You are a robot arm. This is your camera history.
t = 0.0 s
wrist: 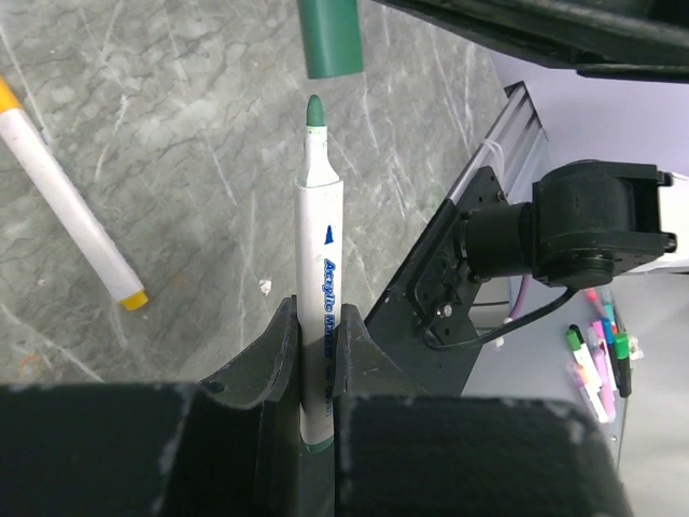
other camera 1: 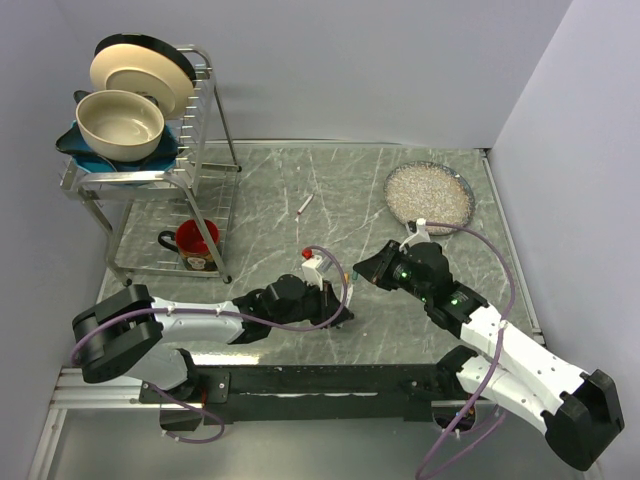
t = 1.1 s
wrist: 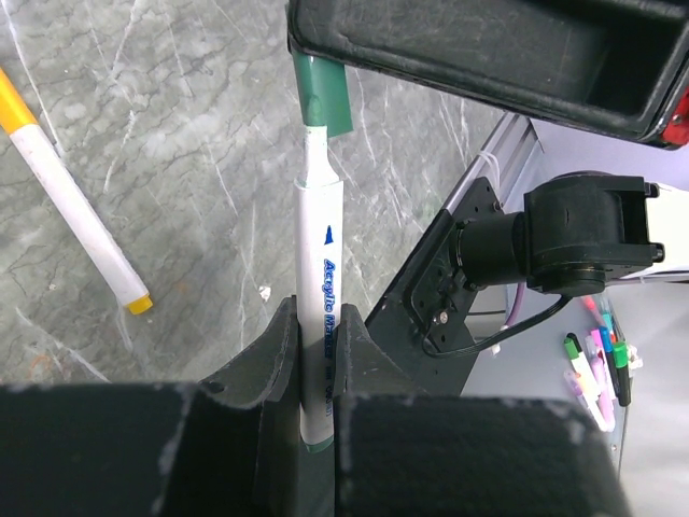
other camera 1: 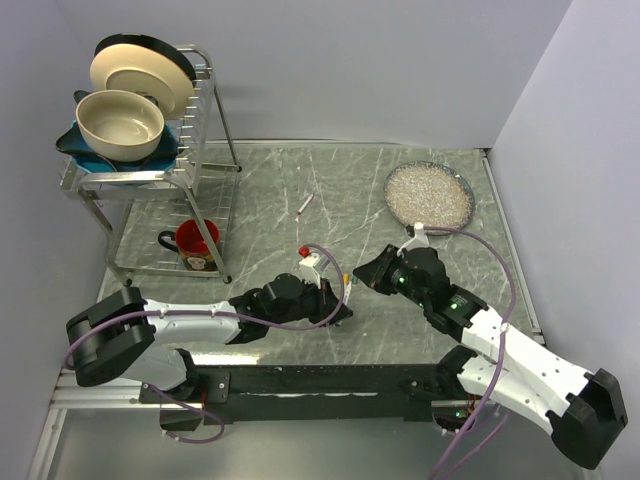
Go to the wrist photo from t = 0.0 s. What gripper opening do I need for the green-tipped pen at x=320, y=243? 12 mm.
